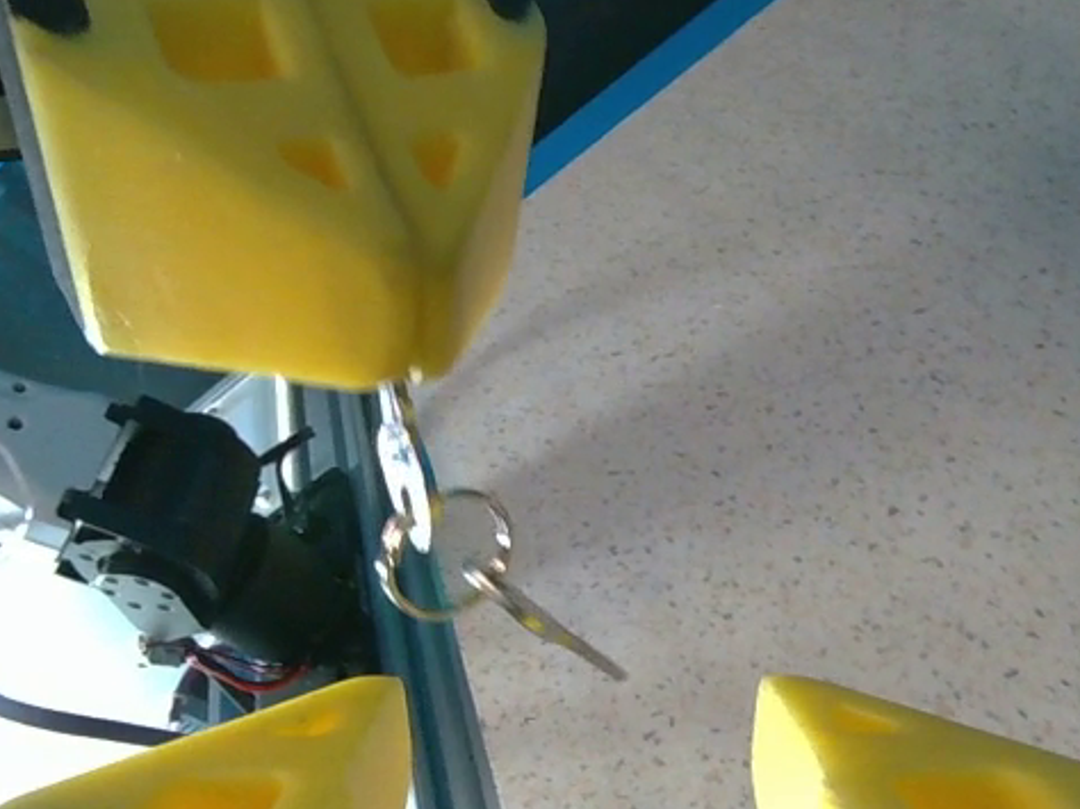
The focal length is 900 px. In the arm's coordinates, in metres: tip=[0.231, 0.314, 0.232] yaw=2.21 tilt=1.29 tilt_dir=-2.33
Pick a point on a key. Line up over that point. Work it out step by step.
Key: at (591, 655)
Going straight down, the gripper lands: below the picture
Gap right in the picture ~ -0.119 m
Gap up in the picture ~ 0.135 m
Picture right, in the arm's axes = (cos(yaw), sin(yaw)) = (cos(2.21), sin(2.21)) = (-0.597, 0.803)
Picture up, in the arm's axes = (-sin(yaw), cos(yaw)) = (-0.803, -0.597)
Move = gap right * picture right + gap up * picture up = -0.119 * (-0.597, 0.803) + 0.135 * (-0.803, -0.597) = (-0.037, -0.176) m
New position = tip + move = (0.231, 0.314) + (-0.037, -0.176) = (0.194, 0.138) m
Distance to move = sqrt((-0.037)**2 + (-0.176)**2) = 0.180 m
Lined up before the move (within 0.02 m)? 0.180 >= 0.02, so no
